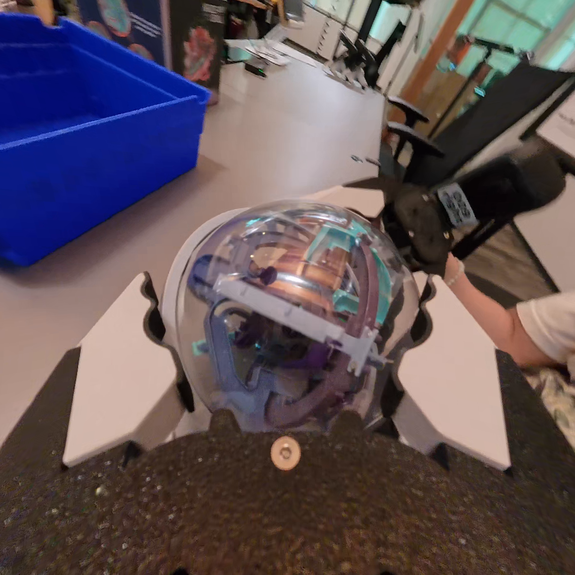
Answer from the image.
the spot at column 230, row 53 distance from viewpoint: 35.3 inches
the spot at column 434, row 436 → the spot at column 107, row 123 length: 11.6 inches
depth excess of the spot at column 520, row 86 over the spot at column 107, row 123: 27.9 inches
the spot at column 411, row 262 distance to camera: 8.9 inches
